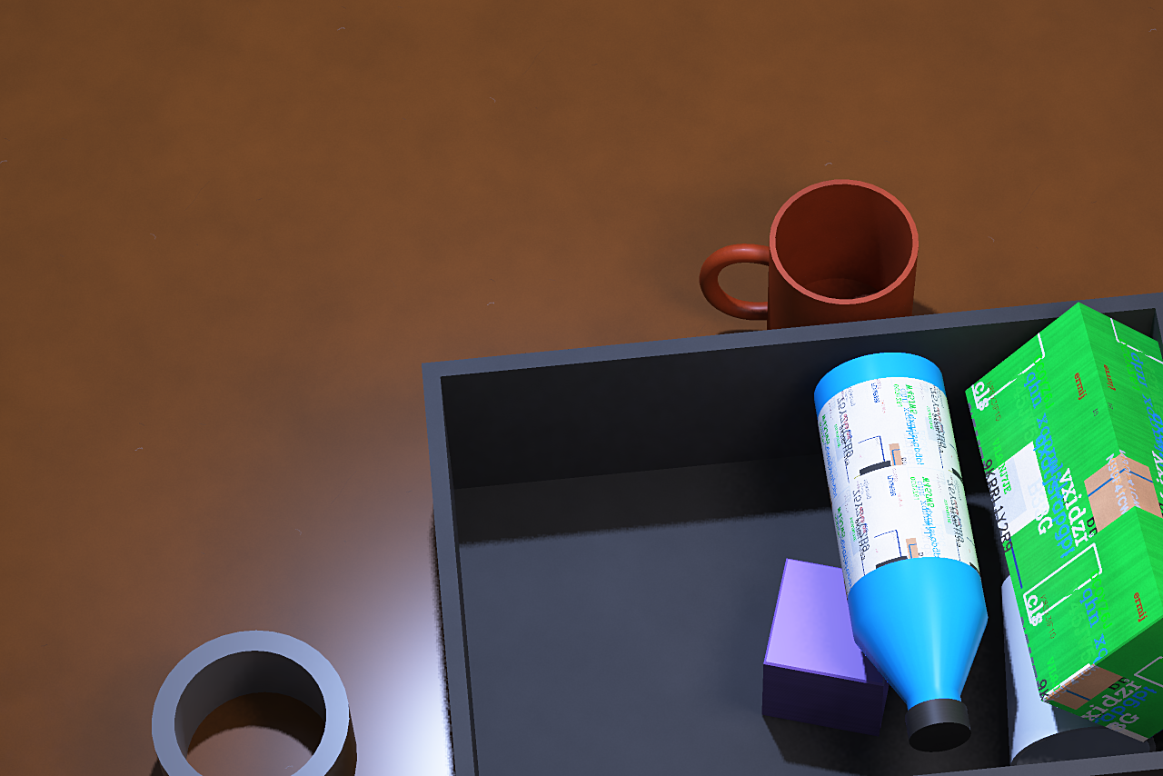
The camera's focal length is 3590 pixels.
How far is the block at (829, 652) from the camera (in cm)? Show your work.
Physical size: about 7.8 cm
Endpoints: (816, 725), (843, 580)
Size in pixels = sqrt((843 - 816)^2 + (725 - 580)^2) = 147 px
Distance = focal length * physical size / size in pixels = 3590 * 7.8 / 147 = 190.5 cm
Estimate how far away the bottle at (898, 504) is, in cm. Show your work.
Physical size: about 20.6 cm
Endpoints: (873, 354), (941, 750)
Size in pixels = sqrt((941 - 873)^2 + (750 - 354)^2) = 402 px
Distance = focal length * physical size / size in pixels = 3590 * 20.6 / 402 = 184.0 cm
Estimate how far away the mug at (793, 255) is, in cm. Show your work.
Physical size: about 11.3 cm
Endpoints: (703, 264), (918, 243)
Size in pixels = sqrt((918 - 703)^2 + (264 - 243)^2) = 216 px
Distance = focal length * physical size / size in pixels = 3590 * 11.3 / 216 = 187.8 cm
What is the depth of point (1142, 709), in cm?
172.1
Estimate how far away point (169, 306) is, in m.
1.970
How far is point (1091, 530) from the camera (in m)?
1.718
